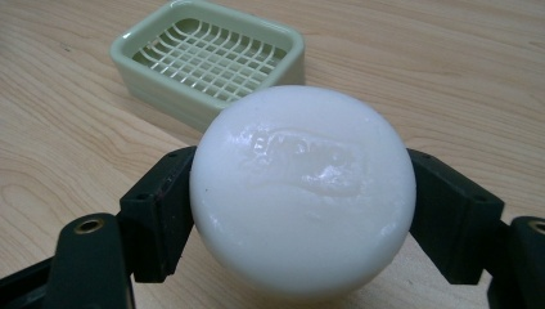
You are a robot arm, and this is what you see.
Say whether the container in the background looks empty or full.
Empty
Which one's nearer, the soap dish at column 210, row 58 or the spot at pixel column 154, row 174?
spot at pixel column 154, row 174
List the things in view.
A round white soap bar, a pale green soap dish, a black gripper and a wood-grain tabletop.
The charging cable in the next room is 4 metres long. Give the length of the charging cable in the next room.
4 metres
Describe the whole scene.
A black two-jawed gripper is holding a round white bar of soap in the foreground. Behind it, a pale green soap dish with a grid insert sits on a light wood-grain tabletop.
